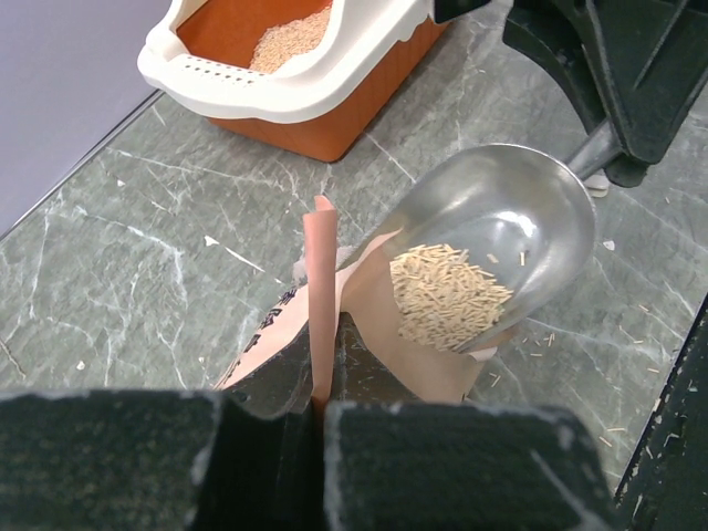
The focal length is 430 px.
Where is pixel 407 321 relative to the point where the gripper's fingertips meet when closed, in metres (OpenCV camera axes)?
(0.031, 0.006, 0.045)

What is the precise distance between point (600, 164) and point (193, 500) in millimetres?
225

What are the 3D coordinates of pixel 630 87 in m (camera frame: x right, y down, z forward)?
(0.122, -0.079, 0.189)

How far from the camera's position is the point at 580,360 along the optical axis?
316 mm

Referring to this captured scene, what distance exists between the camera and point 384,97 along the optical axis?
490 mm

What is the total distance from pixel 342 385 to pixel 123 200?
55.9cm

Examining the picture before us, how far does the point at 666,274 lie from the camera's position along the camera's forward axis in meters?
0.331

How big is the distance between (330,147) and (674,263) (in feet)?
1.073

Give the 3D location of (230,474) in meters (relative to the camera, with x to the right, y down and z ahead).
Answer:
(-0.011, 0.019, 0.040)

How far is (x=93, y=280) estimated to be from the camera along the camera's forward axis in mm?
488

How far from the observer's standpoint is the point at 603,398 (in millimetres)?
300

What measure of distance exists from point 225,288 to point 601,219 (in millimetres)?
353

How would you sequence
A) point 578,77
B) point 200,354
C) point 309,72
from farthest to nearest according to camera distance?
1. point 200,354
2. point 309,72
3. point 578,77

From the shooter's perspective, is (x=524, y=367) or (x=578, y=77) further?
(x=524, y=367)

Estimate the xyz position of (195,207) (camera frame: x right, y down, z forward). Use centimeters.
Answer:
(-18.5, -7.2, 50.7)

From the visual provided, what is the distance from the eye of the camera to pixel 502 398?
31.6 cm

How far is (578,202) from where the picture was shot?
0.191 m

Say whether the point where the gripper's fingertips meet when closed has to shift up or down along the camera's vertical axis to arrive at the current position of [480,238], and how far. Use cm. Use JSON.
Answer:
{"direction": "up", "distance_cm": 3.2}

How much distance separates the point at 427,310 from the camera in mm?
197

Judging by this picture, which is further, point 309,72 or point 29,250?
point 29,250

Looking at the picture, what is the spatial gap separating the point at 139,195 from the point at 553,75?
0.490m

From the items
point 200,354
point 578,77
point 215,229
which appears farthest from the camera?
point 215,229

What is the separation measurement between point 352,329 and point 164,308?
373mm

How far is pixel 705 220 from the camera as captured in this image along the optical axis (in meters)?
0.345

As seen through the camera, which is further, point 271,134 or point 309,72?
point 271,134

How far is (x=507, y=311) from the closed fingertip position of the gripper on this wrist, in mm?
86

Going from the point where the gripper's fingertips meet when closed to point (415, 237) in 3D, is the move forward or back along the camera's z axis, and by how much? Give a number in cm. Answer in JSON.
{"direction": "forward", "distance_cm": 6.1}
